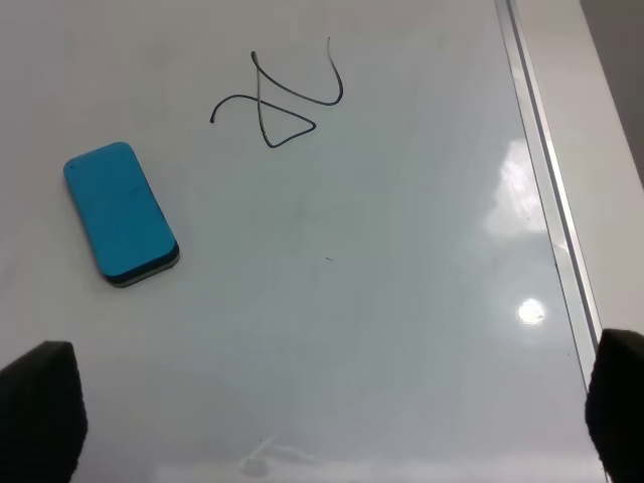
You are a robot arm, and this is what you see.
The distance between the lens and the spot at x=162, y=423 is 0.36 meters.
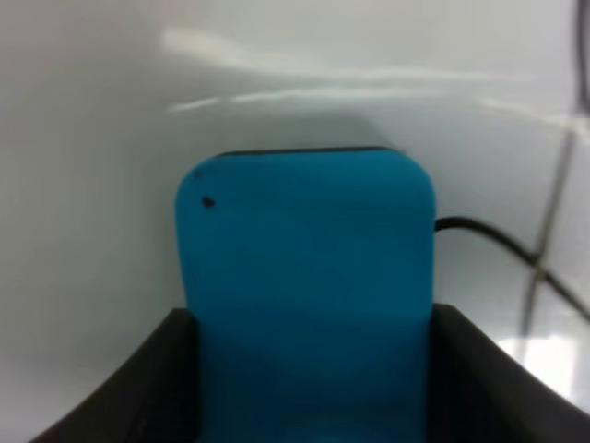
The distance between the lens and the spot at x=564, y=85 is 0.13 meters.
